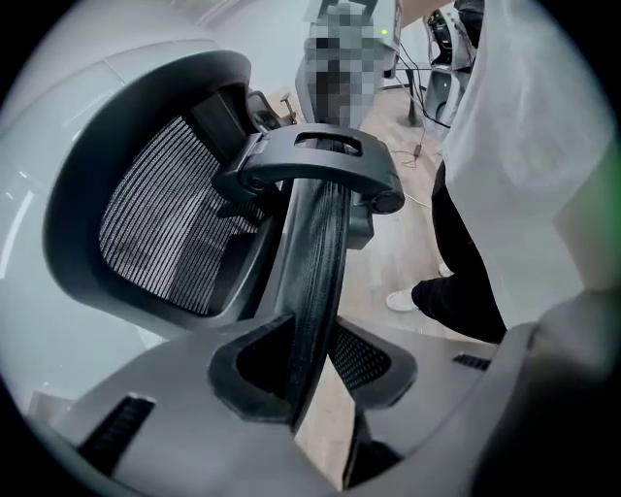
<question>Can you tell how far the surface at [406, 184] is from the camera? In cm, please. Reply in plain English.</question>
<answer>Measured from the camera, the surface at [406, 184] is 95.7 cm away.</answer>
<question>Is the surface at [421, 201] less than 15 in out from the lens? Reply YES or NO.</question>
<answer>NO</answer>
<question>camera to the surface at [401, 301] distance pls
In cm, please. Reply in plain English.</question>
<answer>The estimated depth of the surface at [401, 301] from the camera is 68.4 cm.</answer>
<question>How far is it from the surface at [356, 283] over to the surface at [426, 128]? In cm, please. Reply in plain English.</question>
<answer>distance from the surface at [356, 283] to the surface at [426, 128] is roughly 189.3 cm</answer>
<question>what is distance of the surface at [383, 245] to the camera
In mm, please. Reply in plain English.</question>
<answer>The z-distance from the camera to the surface at [383, 245] is 856 mm.</answer>
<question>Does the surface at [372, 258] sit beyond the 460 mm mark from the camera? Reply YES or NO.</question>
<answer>YES</answer>
